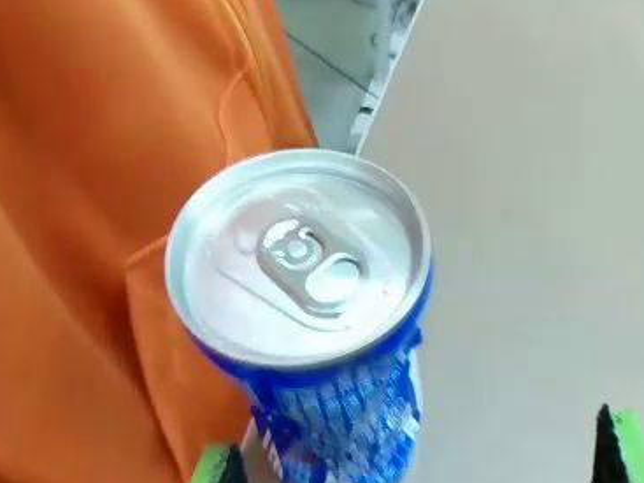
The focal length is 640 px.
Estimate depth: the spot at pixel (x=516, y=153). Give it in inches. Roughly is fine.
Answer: 12 in.
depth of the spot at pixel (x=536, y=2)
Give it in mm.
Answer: 382 mm.
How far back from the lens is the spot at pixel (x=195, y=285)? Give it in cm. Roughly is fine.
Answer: 12 cm.
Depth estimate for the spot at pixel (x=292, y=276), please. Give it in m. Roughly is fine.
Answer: 0.12 m.
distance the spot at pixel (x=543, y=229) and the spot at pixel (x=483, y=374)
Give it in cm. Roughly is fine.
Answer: 8 cm.
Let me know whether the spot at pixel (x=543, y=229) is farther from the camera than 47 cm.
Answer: No.
